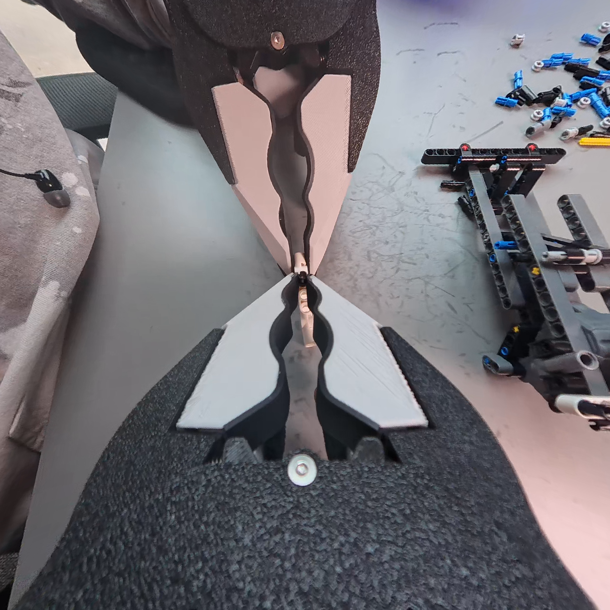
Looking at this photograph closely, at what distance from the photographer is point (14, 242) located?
0.14 metres

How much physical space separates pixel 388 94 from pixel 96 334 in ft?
0.99

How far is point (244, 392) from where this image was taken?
0.07 meters

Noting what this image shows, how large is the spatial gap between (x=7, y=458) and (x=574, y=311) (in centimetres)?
31.0

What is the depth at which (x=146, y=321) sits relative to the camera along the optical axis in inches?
6.82

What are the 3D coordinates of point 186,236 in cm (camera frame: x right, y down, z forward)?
(-8.8, -5.1, 19.1)

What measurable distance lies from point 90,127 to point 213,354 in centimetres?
38.2

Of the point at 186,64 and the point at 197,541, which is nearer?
the point at 197,541

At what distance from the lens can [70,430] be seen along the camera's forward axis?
0.15 metres

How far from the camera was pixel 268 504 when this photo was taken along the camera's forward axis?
0.153ft

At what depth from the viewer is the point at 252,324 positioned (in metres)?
0.10

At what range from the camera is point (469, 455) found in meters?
0.06

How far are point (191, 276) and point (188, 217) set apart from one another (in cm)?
4.9

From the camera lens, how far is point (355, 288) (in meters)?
0.18

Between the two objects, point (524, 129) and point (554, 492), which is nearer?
point (554, 492)

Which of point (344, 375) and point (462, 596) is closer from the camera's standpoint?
point (462, 596)

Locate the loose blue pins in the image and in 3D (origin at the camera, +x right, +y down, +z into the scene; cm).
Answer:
(579, 95), at (22.9, -17.5, 21.4)

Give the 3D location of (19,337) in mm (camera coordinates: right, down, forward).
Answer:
(-164, 19, 147)
